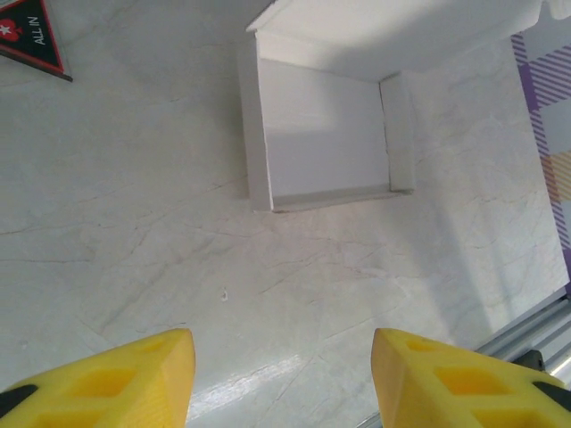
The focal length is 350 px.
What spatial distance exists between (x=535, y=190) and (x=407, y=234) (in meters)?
0.32

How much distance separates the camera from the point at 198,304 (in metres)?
0.28

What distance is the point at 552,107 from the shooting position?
620 mm

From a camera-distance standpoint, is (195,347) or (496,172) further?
(496,172)

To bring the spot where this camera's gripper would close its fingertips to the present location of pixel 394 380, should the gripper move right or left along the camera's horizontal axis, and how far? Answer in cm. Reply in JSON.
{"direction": "right", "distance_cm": 2.4}

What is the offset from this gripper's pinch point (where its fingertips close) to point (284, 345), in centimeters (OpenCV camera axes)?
(0.3, 8.1, 21.9)

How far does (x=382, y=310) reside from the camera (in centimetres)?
37.3

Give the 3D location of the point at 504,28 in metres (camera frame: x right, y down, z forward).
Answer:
(0.192, -0.160, 0.297)

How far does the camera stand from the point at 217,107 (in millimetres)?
308

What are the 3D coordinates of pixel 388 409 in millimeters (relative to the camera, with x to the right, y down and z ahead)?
(25, 46, 81)

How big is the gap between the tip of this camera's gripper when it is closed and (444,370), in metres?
0.04

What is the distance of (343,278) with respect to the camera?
352 mm

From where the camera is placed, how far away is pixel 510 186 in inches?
20.86

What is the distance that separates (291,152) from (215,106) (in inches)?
3.12

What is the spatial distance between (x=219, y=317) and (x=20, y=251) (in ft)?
0.48

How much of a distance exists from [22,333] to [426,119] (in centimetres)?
46.5

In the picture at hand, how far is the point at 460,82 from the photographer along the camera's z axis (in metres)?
0.50

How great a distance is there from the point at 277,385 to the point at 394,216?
0.724 feet

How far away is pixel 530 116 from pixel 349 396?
622mm

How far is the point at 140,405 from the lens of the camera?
2.37 inches

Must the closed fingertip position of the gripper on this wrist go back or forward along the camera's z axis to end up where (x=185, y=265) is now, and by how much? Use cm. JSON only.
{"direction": "forward", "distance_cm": 18.5}

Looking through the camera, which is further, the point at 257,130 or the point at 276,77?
the point at 276,77

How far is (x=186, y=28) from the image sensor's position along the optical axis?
304mm

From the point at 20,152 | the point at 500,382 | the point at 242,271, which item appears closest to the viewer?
the point at 500,382

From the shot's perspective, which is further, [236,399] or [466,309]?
[466,309]

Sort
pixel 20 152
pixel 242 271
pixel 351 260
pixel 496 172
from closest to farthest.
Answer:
pixel 20 152
pixel 242 271
pixel 351 260
pixel 496 172

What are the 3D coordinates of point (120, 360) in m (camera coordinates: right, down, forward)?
(-0.033, 0.030, 0.072)
